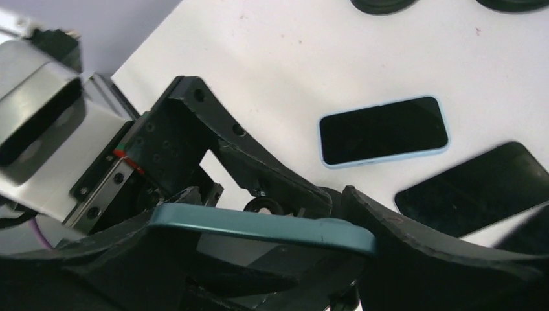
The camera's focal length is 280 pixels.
To get the phone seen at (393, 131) more centred, should the arm rotate the camera a bit left?
A. no
B. yes
A
If the camera were level and pointing due south, would the phone be toward the east or west?
A. east
B. west
B
